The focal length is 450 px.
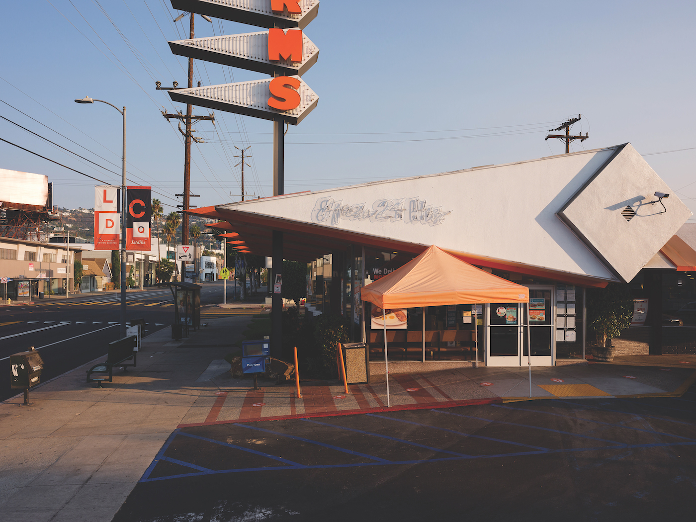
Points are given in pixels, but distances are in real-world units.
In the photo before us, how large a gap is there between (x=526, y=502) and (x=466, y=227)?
839cm

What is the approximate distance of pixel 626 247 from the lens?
13.1m

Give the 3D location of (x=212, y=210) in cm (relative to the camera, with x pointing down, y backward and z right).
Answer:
(-132, -1178, -355)

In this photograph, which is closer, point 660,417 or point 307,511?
point 307,511

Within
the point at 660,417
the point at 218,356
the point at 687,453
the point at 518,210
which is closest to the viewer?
the point at 687,453

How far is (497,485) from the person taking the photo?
6.33 metres

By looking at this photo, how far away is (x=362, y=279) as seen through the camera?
44.7ft

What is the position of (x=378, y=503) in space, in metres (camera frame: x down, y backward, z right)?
(3.17, -5.88, 0.39)

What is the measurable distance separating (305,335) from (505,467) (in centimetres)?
1157

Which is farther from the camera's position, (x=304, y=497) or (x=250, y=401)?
(x=250, y=401)

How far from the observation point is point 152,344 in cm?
2055

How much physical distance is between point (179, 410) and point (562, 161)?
12.5 m

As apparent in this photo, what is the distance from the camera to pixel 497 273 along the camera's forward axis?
1408cm

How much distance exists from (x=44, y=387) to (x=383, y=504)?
11396 millimetres

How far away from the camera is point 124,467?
7.19m

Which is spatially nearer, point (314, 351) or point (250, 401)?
point (250, 401)

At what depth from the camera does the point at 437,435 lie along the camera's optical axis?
8406mm

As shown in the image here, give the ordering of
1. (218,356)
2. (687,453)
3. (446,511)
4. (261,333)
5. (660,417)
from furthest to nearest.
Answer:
(261,333)
(218,356)
(660,417)
(687,453)
(446,511)

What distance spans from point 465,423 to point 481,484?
272 centimetres

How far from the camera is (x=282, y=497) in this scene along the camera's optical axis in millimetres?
6098

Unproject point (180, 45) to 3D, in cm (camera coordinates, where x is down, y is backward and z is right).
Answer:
(-661, -1382, -516)

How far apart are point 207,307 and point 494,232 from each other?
35195 millimetres

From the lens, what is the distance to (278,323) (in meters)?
13.4
